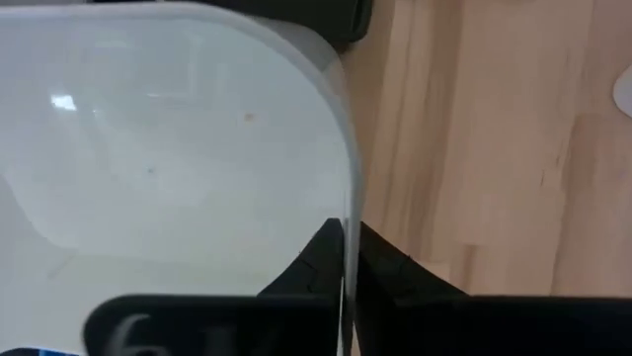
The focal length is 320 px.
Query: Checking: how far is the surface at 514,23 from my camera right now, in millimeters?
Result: The camera is 305 mm from the surface at 514,23.
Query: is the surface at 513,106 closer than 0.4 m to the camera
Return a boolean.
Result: True
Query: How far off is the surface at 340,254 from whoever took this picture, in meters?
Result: Approximately 0.080 m.
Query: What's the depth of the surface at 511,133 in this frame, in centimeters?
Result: The camera is 30.7 cm from the surface at 511,133.
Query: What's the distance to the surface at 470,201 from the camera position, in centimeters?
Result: About 31.6 cm from the camera.
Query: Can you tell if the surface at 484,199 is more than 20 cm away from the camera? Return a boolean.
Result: True
